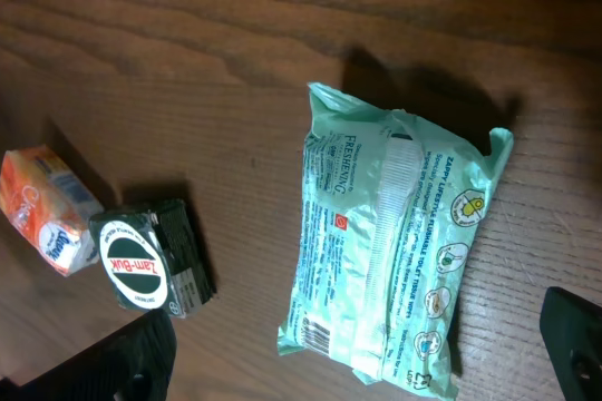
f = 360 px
How far forward must the end effector still travel before its fingertips draw even with the teal packet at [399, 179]? No need to be exact.
Answer:
Close to 3 cm.
I need the offset from my fingertips to the barcode at [316, 334] along my own left/right, up/down and forward/back axes. No need to be exact.
Answer:
It needs 1 cm to the left, 4 cm down and 4 cm forward.
Do I correct left or right to get aligned with the teal packet?
Answer:
Looks like right.
